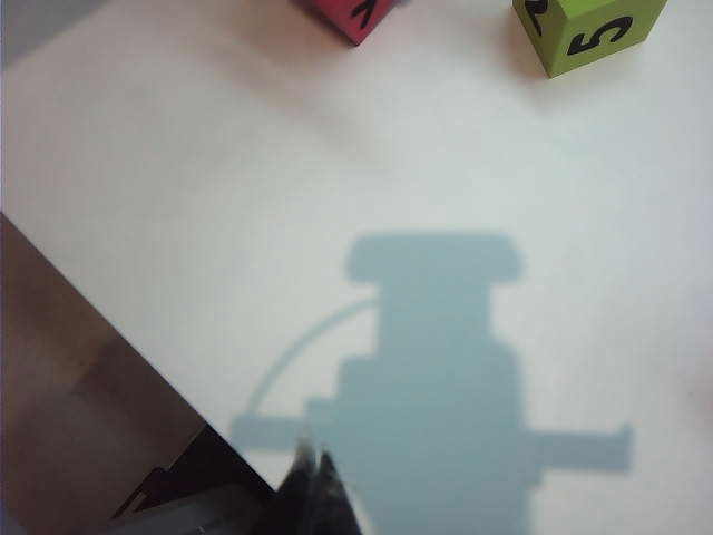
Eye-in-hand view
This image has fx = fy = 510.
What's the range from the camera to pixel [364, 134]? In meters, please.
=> About 0.280 meters.
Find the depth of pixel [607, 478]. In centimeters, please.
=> Somewhere near 22.8 centimeters.
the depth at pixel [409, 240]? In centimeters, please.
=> That's 26.4 centimeters.
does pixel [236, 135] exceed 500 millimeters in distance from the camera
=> No.
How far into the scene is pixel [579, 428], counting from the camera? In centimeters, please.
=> That's 23.4 centimeters.
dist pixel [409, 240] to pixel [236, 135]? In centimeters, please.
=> My estimate is 12.0 centimeters.
